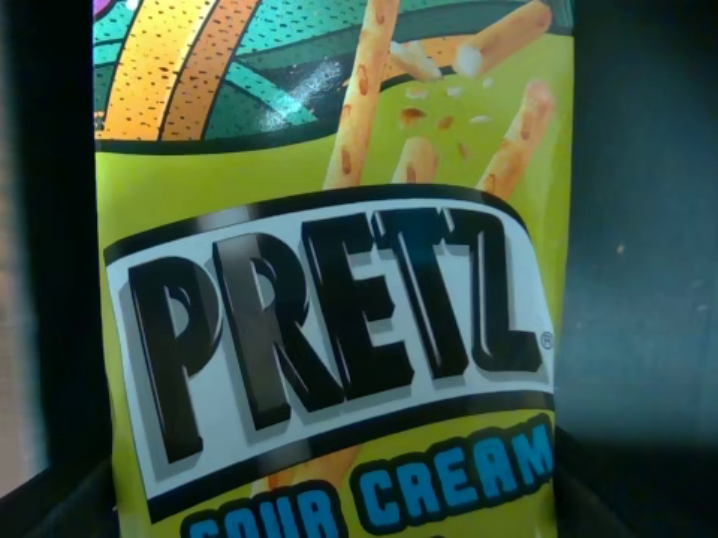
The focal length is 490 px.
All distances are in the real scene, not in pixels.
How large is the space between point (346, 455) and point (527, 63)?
66mm

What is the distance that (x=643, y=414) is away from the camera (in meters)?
0.17

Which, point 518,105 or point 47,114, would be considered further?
point 47,114

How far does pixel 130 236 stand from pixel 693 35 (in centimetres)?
16.8

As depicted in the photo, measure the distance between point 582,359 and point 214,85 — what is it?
5.76 inches

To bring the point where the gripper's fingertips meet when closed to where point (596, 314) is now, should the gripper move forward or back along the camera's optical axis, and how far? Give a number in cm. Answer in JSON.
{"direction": "forward", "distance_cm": 6.9}

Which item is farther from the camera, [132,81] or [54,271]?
[54,271]

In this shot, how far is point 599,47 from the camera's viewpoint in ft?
0.49

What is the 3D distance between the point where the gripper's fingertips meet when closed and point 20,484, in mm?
163

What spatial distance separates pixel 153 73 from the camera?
0.07 m

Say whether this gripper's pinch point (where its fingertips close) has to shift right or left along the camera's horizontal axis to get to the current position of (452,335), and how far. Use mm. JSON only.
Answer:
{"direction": "right", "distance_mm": 20}

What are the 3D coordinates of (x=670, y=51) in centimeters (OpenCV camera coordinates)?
(9.3, -6.5, 15.0)

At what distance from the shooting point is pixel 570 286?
0.534 feet

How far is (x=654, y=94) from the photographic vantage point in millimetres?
152

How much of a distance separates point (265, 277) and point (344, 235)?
0.042 feet

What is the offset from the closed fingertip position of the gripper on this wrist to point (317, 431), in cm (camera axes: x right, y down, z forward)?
(0.2, -1.3, -2.9)

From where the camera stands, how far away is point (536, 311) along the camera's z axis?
2.96 inches

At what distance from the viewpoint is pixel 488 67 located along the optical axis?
0.252ft

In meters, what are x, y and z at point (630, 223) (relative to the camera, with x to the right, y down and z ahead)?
(0.085, -0.014, 0.159)

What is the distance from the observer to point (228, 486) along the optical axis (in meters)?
0.06

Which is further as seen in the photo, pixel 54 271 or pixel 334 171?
pixel 54 271

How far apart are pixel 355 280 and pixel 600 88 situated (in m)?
0.12

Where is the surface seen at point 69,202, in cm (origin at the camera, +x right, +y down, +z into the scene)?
(-10.2, -2.3, 16.3)

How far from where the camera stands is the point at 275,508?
6.3cm
